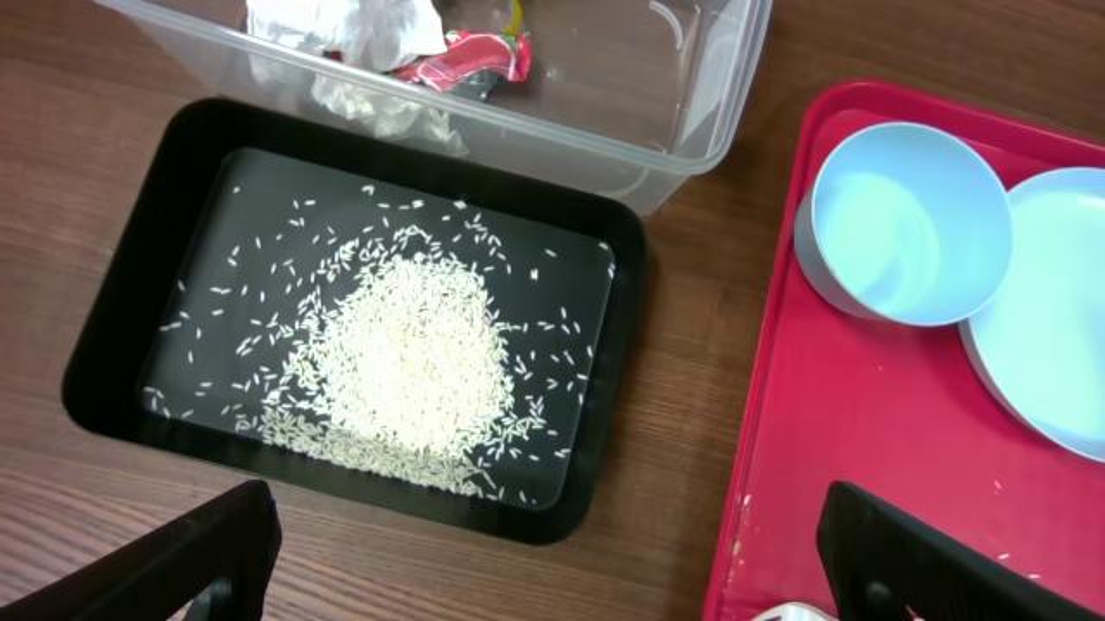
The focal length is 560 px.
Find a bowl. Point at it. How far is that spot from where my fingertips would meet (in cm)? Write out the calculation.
Where the fingertips would meet: at (548, 510), depth ≈ 9.5 cm
Bowl: at (903, 223), depth ≈ 36.1 cm
Ahead = object depth - fingertip depth = 36.1 - 9.5 = 26.6 cm
Right of the fingertips ≈ 22.8 cm
Down from the fingertips ≈ -9.2 cm
Total distance = √(ahead² + right² + down²) = √(26.6² + 22.8² + (-9.2)²) = 36.2 cm
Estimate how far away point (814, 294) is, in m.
0.353
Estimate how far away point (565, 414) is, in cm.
32.8
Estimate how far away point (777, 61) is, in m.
0.384
